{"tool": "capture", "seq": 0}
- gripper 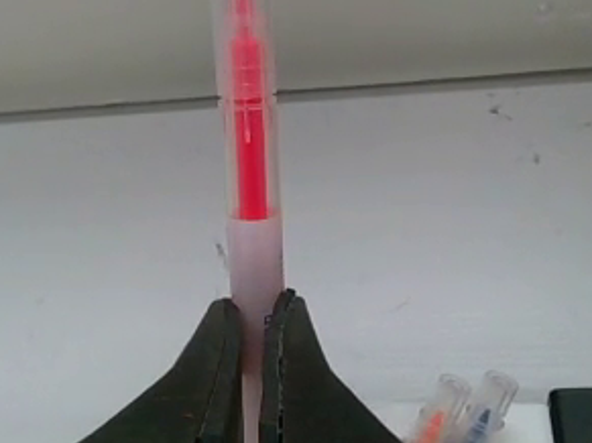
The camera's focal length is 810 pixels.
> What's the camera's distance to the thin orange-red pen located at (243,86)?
Approx. 140 millimeters
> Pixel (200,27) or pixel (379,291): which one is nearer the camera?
Pixel (379,291)
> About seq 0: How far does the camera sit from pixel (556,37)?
Approx. 475 millimeters
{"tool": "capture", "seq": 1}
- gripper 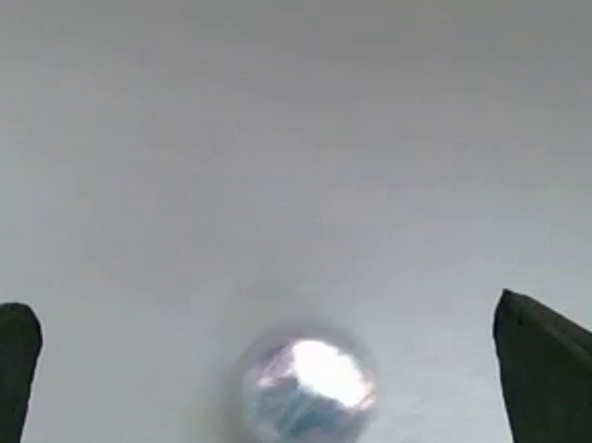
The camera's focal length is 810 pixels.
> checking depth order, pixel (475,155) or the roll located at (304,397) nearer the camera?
The roll located at (304,397)
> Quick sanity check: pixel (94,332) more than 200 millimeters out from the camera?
Yes
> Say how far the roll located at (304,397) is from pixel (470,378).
Approx. 94 millimeters
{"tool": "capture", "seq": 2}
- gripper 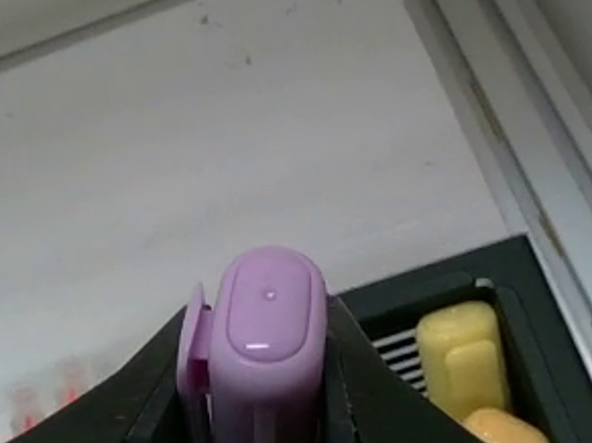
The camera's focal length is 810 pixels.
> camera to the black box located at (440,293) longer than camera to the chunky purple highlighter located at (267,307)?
Yes
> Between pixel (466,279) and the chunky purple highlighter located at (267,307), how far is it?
Approx. 123 millimeters
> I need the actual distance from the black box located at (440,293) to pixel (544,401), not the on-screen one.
Approx. 40 millimeters
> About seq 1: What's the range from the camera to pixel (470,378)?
Approx. 385 millimeters
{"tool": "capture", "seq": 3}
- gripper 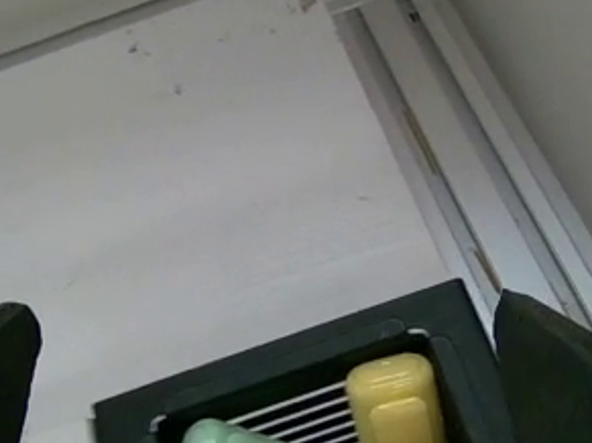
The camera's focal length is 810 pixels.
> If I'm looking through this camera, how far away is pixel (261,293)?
Approx. 369 millimeters
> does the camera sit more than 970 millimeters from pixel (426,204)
No
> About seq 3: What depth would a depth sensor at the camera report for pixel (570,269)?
Approx. 372 millimeters
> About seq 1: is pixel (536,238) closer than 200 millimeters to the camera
No
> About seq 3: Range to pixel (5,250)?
Approx. 405 millimeters
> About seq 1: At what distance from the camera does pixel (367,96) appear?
Approx. 445 millimeters
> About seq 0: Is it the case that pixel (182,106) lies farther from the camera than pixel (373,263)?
Yes
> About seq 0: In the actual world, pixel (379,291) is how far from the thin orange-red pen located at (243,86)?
Approx. 258 millimeters
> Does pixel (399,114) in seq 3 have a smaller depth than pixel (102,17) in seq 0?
Yes
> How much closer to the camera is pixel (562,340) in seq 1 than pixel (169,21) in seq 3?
349 millimeters
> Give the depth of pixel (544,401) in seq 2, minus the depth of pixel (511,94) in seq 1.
-246 millimeters
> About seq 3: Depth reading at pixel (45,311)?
Approx. 383 millimeters
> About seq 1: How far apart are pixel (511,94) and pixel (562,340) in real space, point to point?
Approx. 353 millimeters
